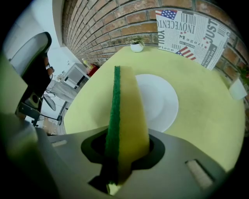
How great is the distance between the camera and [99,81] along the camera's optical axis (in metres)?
0.230

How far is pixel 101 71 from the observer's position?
26.0 cm

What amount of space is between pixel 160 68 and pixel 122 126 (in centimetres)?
19.3

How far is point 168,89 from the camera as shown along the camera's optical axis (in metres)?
0.115

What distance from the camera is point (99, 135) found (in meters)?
0.065

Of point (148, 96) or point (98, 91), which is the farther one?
point (98, 91)

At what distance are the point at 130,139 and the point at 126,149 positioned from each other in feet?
0.045

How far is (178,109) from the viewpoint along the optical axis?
0.329 feet

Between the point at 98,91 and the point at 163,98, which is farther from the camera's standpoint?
the point at 98,91

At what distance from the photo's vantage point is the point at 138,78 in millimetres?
159

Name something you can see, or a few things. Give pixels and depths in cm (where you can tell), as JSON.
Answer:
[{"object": "plate", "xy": [161, 102], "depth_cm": 11.7}, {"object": "yellow sponge", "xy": [132, 113]}]

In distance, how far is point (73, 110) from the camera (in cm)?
21.7

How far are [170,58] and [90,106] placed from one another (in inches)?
13.61

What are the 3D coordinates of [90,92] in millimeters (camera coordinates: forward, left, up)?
(220, 139, 19)

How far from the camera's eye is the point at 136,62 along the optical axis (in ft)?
0.678

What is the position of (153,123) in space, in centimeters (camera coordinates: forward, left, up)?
(10.4, -5.7, -5.2)

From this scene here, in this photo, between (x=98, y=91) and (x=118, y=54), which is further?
(x=118, y=54)

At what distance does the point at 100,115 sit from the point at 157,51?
1.098 ft
